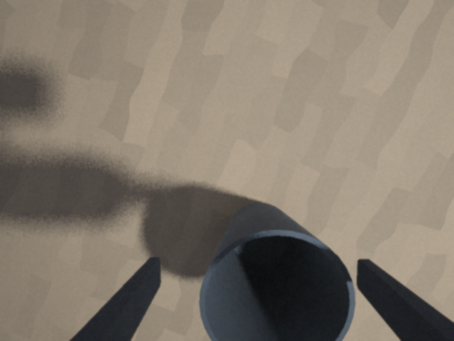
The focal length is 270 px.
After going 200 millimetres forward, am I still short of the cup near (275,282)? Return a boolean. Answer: False
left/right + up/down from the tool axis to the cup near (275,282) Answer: 20 millimetres right and 46 millimetres down.
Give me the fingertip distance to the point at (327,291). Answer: 60 millimetres away.
